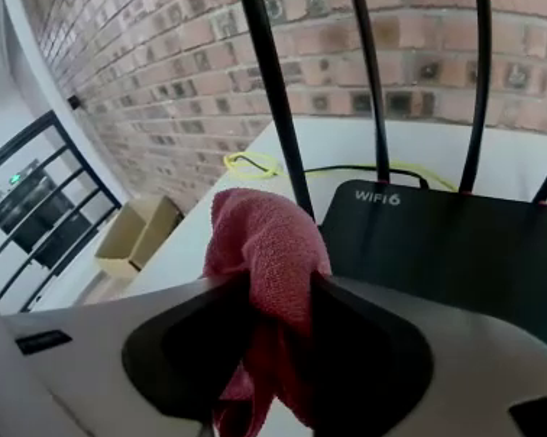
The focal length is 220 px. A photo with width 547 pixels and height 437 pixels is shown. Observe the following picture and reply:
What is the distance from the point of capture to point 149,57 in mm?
472

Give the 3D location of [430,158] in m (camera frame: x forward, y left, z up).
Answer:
(0.258, -0.221, 0.075)

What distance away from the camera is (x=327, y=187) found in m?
0.277

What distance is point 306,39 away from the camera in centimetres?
28.9

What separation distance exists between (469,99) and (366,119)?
182 mm

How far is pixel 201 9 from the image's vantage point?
1.007 feet

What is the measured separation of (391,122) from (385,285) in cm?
31.3

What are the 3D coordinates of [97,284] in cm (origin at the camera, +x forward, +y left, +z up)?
(120.9, 109.9, -46.9)

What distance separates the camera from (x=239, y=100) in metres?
0.463

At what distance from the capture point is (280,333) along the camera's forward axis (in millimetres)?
101

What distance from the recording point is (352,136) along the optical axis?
13.12 inches

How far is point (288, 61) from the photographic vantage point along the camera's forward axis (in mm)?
335

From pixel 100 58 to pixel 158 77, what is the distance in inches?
15.43

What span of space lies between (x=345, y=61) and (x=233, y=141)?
0.381m

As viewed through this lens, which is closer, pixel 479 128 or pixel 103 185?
pixel 479 128

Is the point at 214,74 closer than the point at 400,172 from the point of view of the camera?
No

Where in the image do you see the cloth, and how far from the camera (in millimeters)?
(269, 226), 108 millimeters
